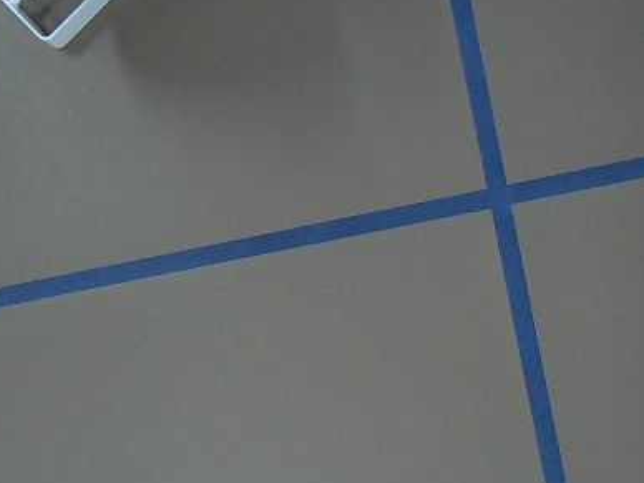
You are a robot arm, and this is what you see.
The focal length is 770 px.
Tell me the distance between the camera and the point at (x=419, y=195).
14.9 in
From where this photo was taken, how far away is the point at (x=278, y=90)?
15.4 in
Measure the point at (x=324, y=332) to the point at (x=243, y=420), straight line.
2.4 in
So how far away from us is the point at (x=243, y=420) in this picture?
15.2 in
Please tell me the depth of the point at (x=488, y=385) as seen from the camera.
14.5 in
